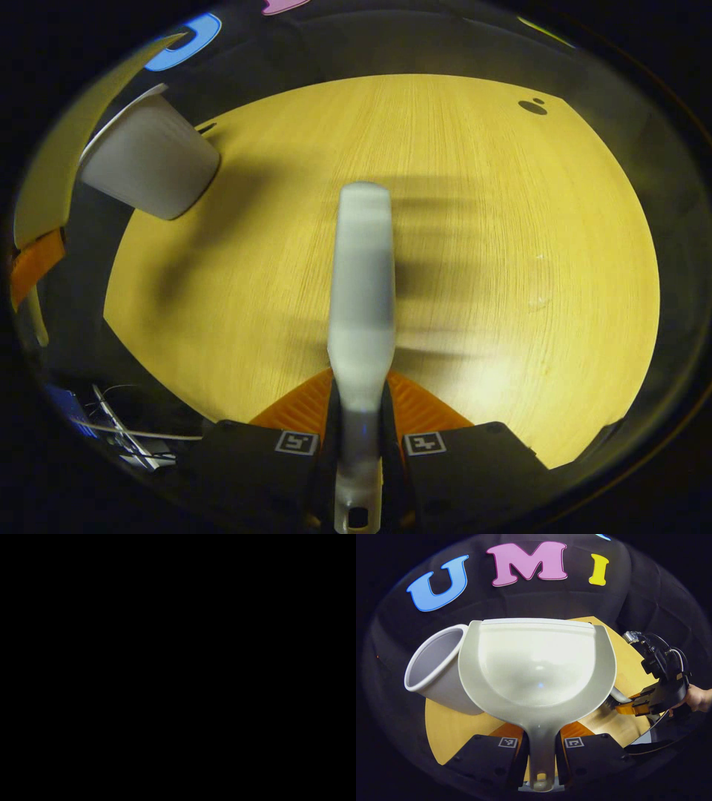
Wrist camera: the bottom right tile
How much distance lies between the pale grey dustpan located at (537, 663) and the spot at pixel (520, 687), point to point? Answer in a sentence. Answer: The Euclidean distance from the pale grey dustpan located at (537, 663) to the spot at pixel (520, 687) measures 42 mm.
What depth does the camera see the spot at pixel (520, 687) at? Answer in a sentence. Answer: The spot at pixel (520, 687) appears at a camera distance of 151 mm.
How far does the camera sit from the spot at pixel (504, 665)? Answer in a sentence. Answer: The distance between the camera and the spot at pixel (504, 665) comes out to 158 mm.
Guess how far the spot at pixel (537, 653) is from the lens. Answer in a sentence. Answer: The spot at pixel (537, 653) has a depth from the camera of 161 mm.
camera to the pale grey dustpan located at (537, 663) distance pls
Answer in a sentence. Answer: The camera sees the pale grey dustpan located at (537, 663) at a depth of 160 mm.
